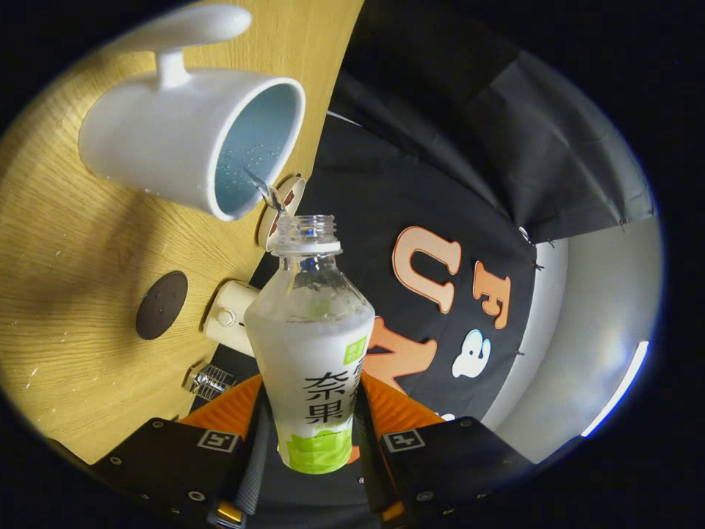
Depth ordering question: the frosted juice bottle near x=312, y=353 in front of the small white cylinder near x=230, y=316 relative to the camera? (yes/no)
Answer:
yes
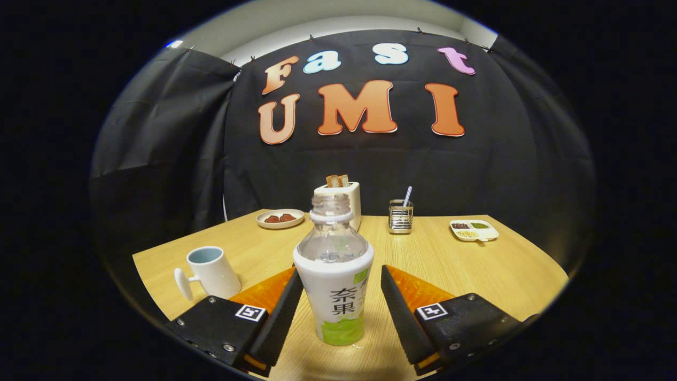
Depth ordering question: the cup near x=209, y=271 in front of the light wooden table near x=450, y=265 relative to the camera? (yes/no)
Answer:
yes
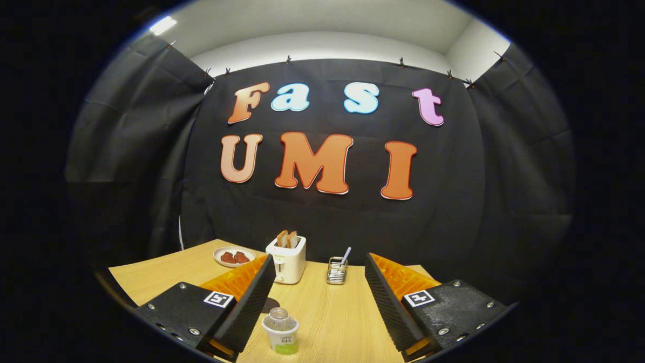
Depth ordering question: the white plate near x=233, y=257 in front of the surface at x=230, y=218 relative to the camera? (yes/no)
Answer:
yes
